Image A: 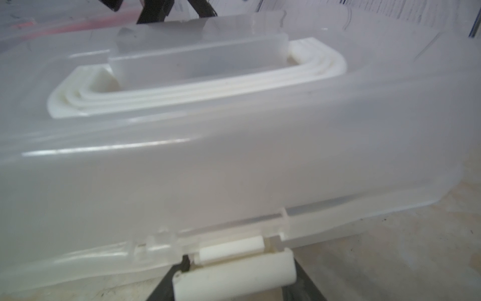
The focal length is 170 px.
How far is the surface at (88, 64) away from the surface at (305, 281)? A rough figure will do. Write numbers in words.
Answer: Thirteen centimetres.
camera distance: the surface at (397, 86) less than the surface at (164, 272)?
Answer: Yes.
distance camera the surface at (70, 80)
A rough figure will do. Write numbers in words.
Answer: Seven centimetres.
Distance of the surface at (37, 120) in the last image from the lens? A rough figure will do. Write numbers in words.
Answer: Six centimetres.
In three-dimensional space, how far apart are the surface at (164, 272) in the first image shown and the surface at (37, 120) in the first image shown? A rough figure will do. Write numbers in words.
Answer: Twelve centimetres.
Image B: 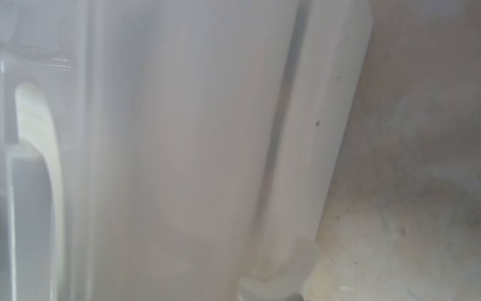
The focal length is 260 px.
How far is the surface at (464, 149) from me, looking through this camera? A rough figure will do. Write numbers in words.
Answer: Twelve centimetres.
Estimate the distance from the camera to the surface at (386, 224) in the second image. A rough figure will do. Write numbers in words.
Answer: Thirteen centimetres.
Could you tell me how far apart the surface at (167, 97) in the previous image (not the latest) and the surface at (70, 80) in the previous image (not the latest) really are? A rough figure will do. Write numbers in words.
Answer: Four centimetres.
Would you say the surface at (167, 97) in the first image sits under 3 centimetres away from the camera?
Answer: No.
